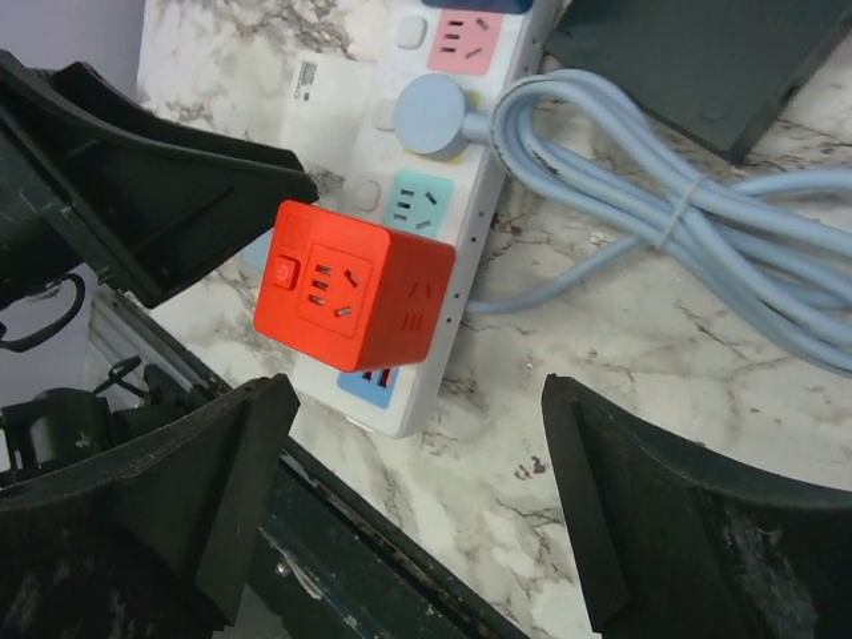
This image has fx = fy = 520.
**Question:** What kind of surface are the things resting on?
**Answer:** A white marble-patterned surface

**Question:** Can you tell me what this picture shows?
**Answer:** Black gripper parts surround a white power strip with colorful sockets, a red cube-shaped adapter and a bundled light blue cable on a marble-patterned surface.

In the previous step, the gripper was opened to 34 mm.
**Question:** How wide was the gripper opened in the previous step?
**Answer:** 34 mm

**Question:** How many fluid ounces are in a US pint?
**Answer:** 16 fluid ounces

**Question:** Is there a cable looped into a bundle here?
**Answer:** Yes, there is.

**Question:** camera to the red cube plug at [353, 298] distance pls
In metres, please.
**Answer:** 0.202m

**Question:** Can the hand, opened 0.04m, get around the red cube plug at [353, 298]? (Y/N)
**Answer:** N

